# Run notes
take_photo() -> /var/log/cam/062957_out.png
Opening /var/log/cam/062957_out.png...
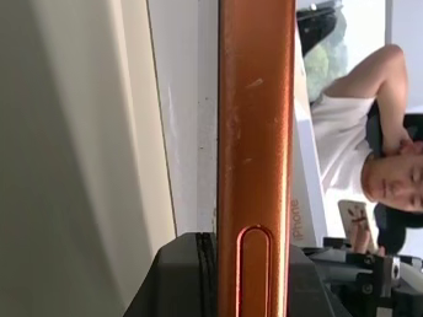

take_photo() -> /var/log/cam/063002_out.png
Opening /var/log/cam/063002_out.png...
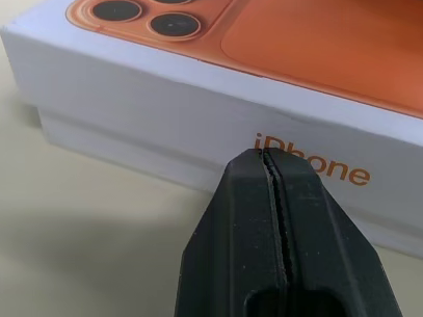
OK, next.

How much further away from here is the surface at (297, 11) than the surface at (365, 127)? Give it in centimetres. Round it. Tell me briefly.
Just about 4 cm.
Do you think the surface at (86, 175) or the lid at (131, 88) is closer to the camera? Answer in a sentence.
It's the lid at (131, 88).
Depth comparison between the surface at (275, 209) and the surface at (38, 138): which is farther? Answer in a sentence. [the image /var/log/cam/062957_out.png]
It would be the surface at (38, 138).
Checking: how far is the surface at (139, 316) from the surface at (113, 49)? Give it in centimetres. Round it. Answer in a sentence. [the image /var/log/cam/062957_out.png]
That's roughly 13 cm.
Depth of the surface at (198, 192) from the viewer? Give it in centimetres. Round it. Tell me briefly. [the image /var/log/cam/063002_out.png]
Roughly 13 cm.
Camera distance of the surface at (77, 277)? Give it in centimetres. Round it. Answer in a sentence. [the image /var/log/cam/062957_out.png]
It's 13 cm away.
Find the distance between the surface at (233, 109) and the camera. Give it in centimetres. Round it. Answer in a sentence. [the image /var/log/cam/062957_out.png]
It's roughly 6 cm from the lens.
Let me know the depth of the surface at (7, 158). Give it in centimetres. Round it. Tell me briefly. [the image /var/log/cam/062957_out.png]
Estimated at 11 cm.
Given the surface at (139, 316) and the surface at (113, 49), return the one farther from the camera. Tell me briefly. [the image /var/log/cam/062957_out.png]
The surface at (113, 49), I'd say.
